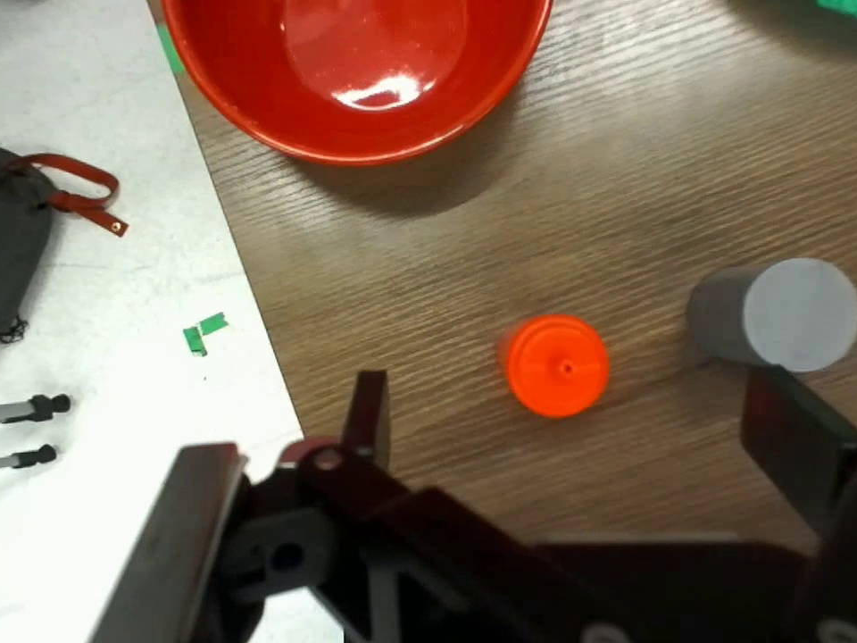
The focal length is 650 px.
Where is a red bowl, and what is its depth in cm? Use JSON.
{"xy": [354, 81], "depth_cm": 31.3}
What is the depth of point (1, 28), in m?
1.02
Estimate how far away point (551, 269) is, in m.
0.31
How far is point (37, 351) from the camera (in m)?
1.03
